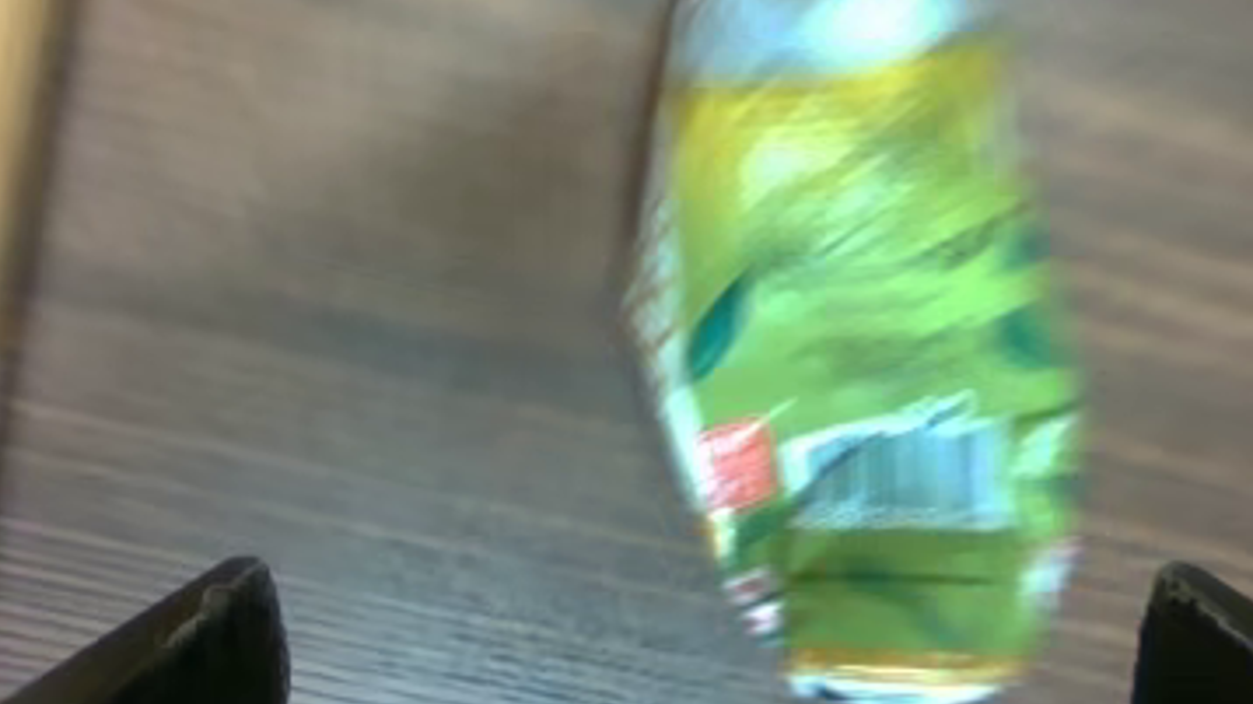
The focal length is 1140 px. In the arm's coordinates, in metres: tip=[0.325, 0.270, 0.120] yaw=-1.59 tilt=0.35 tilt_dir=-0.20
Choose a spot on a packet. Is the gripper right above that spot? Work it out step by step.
Packet: at (841, 295)
Going straight down, the gripper lands at: (669, 375)
Error right in the image ≈ 0.027 m
Error up in the image ≈ 0.015 m
Image right, in the arm's axes = (cos(yaw), sin(yaw)) = (cos(-1.59), sin(-1.59)) = (-0.019, -1.000)
Image up, in the arm's axes = (-sin(yaw), cos(yaw)) = (1.000, -0.019)
Move = error right × image right + error up × image up = 0.027 × (-0.019, -1.000) + 0.015 × (1.000, -0.019) = (0.014, -0.027) m
Target = tip + move = (0.325, 0.270) + (0.014, -0.027) = (0.339, 0.243) m
Length of the move = √(0.014² + (-0.027)²) = 0.030 m
Lined up (within 0.02 m)? 0.030 ≥ 0.02, so no
